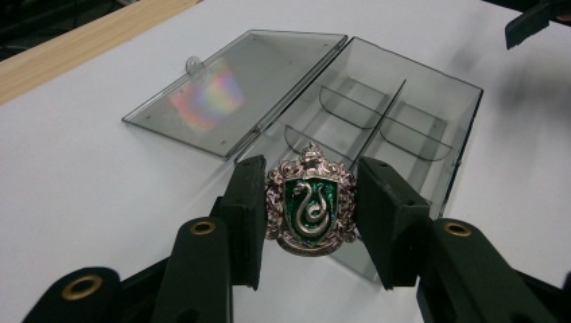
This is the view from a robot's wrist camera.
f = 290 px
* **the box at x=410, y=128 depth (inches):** 10.8
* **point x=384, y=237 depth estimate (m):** 0.076
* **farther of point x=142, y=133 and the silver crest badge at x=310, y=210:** point x=142, y=133
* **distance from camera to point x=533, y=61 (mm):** 359
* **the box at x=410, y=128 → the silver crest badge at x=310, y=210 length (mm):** 219
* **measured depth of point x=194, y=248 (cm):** 6.2
